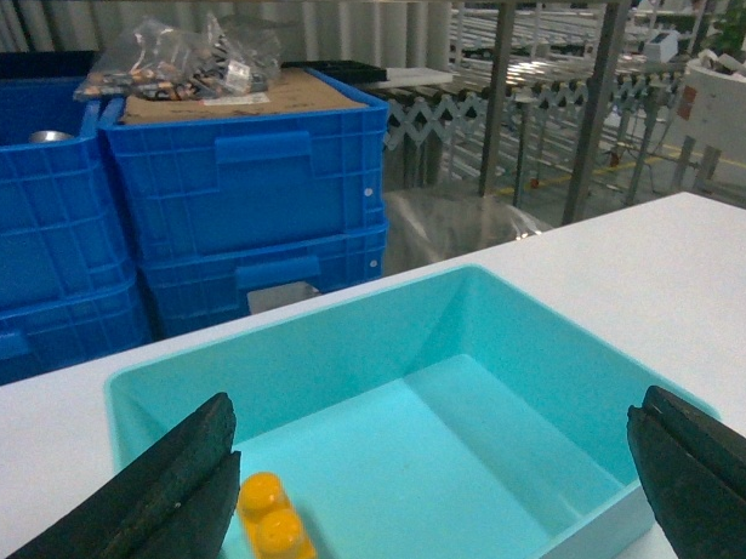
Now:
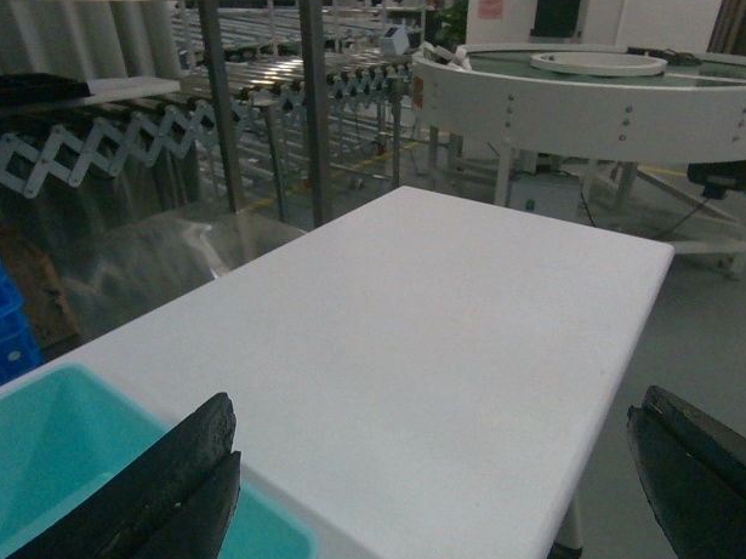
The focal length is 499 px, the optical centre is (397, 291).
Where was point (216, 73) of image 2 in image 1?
[500, 68]
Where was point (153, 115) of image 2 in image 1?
[430, 102]
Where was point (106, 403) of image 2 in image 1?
[494, 299]
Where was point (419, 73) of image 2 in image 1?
[692, 82]
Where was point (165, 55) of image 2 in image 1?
[438, 51]
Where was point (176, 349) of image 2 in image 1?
hidden
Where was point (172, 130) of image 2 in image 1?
[442, 116]
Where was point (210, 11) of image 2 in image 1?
[508, 12]
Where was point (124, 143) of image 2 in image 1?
[404, 123]
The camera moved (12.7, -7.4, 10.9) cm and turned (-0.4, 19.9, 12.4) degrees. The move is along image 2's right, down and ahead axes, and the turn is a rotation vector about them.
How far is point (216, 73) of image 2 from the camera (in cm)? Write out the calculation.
In image 1: (500, 68)
Lens distortion: small
With the camera's turn undone = (500, 68) rotated by (0.4, -19.9, -12.4) degrees = (275, 64)
Disparity in x = 275 - 216 = 59 px
Pixels from centre = 275 - 397 = -122 px
Depth = (focal length · move right - pixels from centre · move ahead) / disparity = (499 · 12.7 - (-122) · 10.9) / 59 = (6337.3 - (-1329.8)) / 59 = 7667.1 / 59 = 130.0 cm
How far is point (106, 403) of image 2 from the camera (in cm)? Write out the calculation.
In image 1: (494, 299)
Lens distortion: small
With the camera's turn undone = (494, 299) rotated by (0.4, -19.9, -12.4) degrees = (319, 293)
Disparity in x = 319 - 106 = 213 px
Pixels from centre = 319 - 397 = -78 px
Depth = (focal length · move right - pixels from centre · move ahead) / disparity = (499 · 12.7 - (-78) · 10.9) / 213 = (6337.3 - (-850.2)) / 213 = 7187.5 / 213 = 33.7 cm
